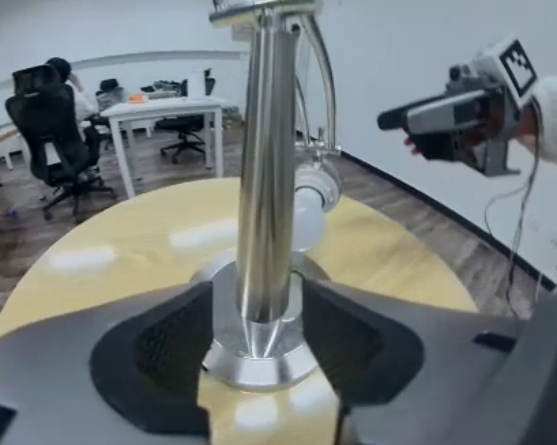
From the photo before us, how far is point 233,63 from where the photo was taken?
3.046m

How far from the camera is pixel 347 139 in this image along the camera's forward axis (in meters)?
2.506

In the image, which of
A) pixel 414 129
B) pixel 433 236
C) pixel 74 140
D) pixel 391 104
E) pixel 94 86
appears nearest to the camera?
pixel 414 129

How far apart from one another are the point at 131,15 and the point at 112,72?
106.1cm

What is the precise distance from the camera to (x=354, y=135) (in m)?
2.387

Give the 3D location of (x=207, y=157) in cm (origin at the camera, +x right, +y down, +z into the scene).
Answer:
(-76.4, -69.2, 204.4)

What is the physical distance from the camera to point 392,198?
1888 mm

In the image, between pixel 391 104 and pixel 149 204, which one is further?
pixel 391 104

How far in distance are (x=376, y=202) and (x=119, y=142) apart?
7.071ft

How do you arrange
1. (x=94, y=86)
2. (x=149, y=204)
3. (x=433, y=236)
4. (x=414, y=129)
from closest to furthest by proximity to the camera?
(x=414, y=129), (x=149, y=204), (x=433, y=236), (x=94, y=86)

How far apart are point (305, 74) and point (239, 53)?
1.455 m

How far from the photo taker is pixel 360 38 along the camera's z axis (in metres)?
1.755

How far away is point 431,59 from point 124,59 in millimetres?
4378

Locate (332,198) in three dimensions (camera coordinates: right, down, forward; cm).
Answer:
(5.8, -2.5, 21.5)

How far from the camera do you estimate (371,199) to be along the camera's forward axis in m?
1.844

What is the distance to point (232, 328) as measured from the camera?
0.571 feet

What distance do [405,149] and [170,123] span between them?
8.479ft

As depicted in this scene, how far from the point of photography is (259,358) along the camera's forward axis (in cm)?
15.8

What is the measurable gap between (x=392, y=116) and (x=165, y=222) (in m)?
0.364

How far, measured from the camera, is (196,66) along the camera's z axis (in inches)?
111.39

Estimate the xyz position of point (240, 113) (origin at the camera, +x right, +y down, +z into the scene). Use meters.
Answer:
(-0.740, -2.143, 3.620)

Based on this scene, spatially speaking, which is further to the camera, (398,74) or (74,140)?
(398,74)

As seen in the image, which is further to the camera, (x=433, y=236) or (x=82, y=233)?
(x=433, y=236)
